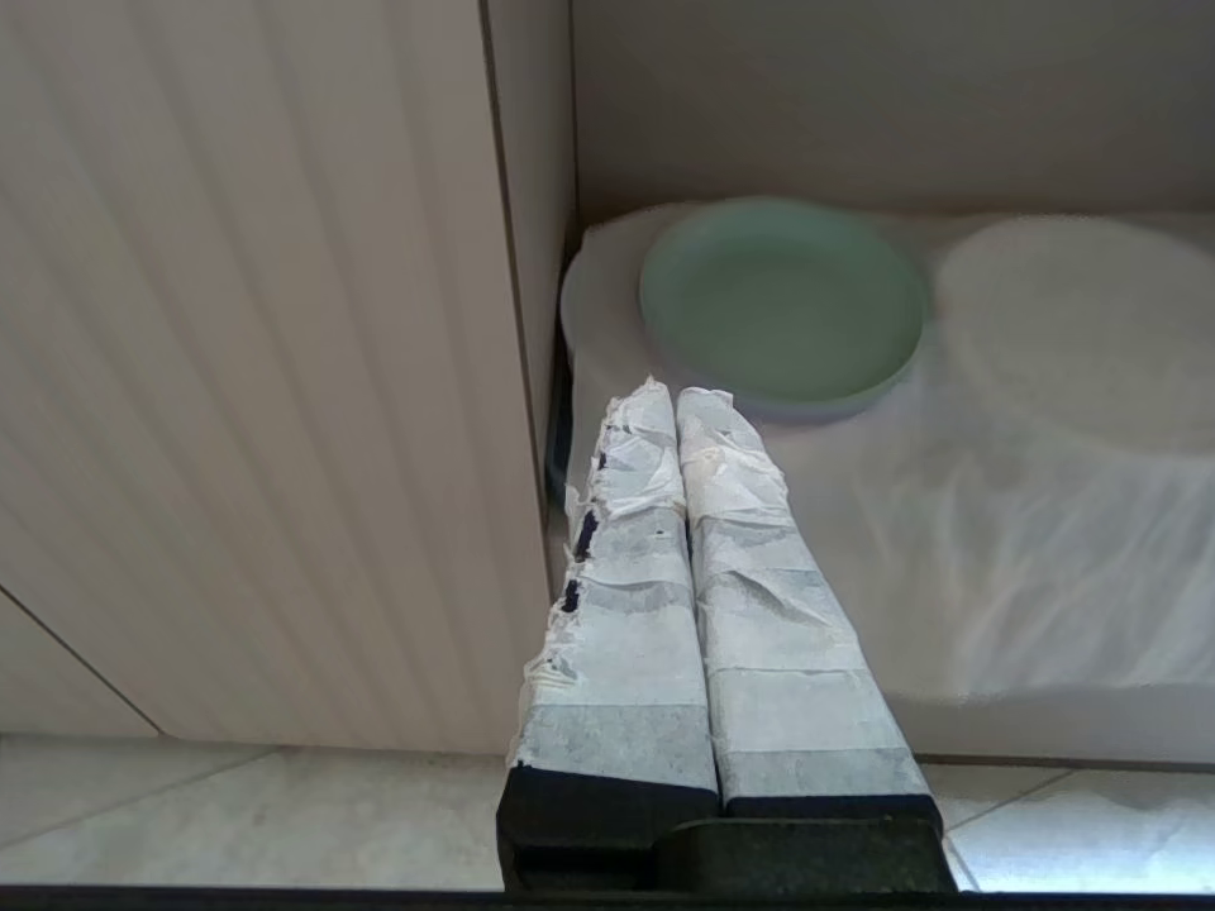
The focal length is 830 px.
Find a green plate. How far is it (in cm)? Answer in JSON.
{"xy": [781, 299], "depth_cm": 60.2}
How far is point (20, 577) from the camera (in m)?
0.580
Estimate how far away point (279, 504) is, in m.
0.495
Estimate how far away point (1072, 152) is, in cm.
69.9
